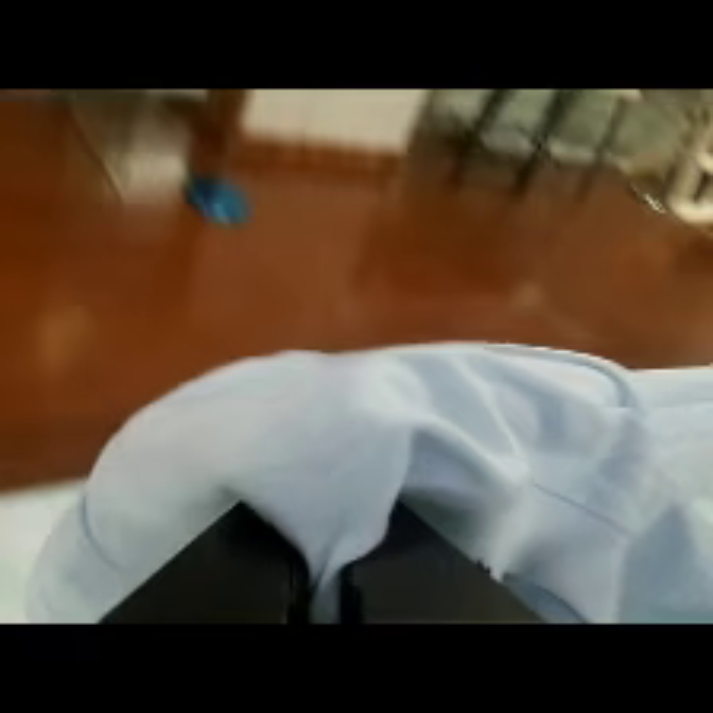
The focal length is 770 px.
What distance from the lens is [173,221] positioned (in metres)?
1.810

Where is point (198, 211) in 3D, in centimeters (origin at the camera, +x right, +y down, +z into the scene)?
(-32.6, -38.5, 187.0)

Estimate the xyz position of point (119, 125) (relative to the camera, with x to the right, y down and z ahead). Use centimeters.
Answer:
(-57.3, -65.5, 205.5)

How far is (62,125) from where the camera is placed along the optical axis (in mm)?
1941

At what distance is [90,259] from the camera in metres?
1.558

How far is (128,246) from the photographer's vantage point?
5.401ft

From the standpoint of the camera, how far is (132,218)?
5.726 ft

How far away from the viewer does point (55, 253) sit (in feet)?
5.010

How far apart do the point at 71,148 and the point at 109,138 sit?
0.137m

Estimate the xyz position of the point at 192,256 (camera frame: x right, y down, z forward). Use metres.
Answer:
(-0.314, -0.254, 1.718)

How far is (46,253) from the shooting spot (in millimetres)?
1515

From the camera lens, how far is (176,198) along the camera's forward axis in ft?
6.198

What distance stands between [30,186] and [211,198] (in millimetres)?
447

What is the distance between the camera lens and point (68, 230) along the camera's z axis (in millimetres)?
1606
